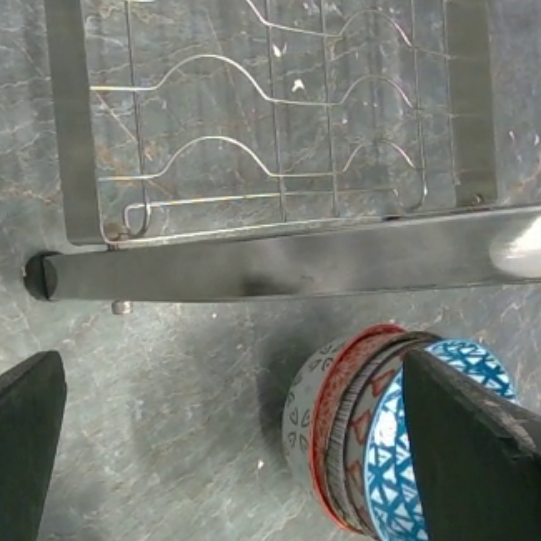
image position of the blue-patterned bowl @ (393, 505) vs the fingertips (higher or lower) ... lower
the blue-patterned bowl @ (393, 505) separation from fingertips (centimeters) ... 20
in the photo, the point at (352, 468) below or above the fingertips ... below
